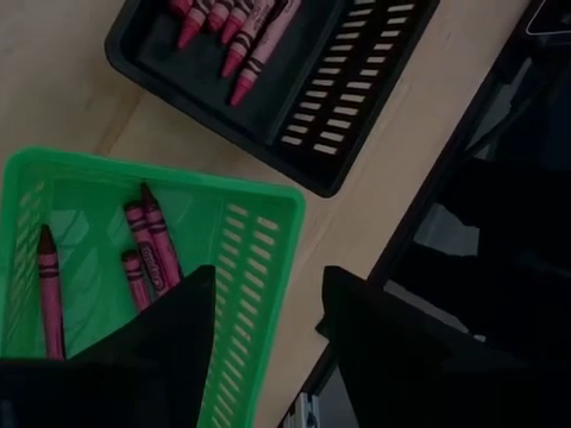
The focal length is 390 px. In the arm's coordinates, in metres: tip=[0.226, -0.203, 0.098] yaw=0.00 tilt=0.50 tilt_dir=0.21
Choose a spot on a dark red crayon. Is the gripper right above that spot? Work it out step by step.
Dark red crayon: at (154, 214)
Spot straight below the gripper: (163, 211)
Offset right in the picture: about -0.007 m
Offset up in the picture: about 0.001 m
Picture right, in the arm's axes = (cos(yaw), sin(yaw)) = (cos(0.00), sin(0.00)) = (1.000, 0.000)
Picture up, in the arm's axes = (-sin(yaw), cos(yaw)) = (0.000, 1.000)
Move = offset right * picture right + offset up * picture up = -0.007 * (1.000, 0.000) + 0.001 * (0.000, 1.000) = (-0.007, 0.001) m
Target = tip + move = (0.226, -0.203) + (-0.007, 0.001) = (0.219, -0.202) m
Distance to move = sqrt((-0.007)^2 + 0.001^2) = 0.007 m
Lined up (within 0.02 m)? 0.007 < 0.02, so yes
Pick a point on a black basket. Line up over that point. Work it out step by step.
Black basket: at (301, 120)
Spot straight below the gripper: (163, 211)
Offset right in the picture: about 0.071 m
Offset up in the picture: about 0.045 m
Picture right, in the arm's axes = (cos(yaw), sin(yaw)) = (cos(0.00), sin(0.00)) = (1.000, 0.000)
Picture up, in the arm's axes = (-sin(yaw), cos(yaw)) = (0.000, 1.000)
Move = offset right * picture right + offset up * picture up = 0.071 * (1.000, 0.000) + 0.045 * (0.000, 1.000) = (0.071, 0.045) m
Target = tip + move = (0.226, -0.203) + (0.071, 0.045) = (0.297, -0.158) m
Distance to move = sqrt(0.071^2 + 0.045^2) = 0.084 m
Lined up to begin with (within 0.02 m)? 0.084 >= 0.02, so no
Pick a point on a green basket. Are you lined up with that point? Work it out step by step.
Green basket: at (232, 218)
Spot straight below the gripper: (163, 211)
Offset right in the picture: about 0.034 m
Offset up in the picture: about -0.005 m
Picture right, in the arm's axes = (cos(yaw), sin(yaw)) = (cos(0.00), sin(0.00)) = (1.000, 0.000)
Picture up, in the arm's axes = (-sin(yaw), cos(yaw)) = (0.000, 1.000)
Move = offset right * picture right + offset up * picture up = 0.034 * (1.000, 0.000) + (-0.005) * (0.000, 1.000) = (0.034, -0.005) m
Target = tip + move = (0.226, -0.203) + (0.034, -0.005) = (0.260, -0.208) m
Distance to move = sqrt(0.034^2 + (-0.005)^2) = 0.034 m
Lined up (within 0.02 m)? 0.034 >= 0.02, so no
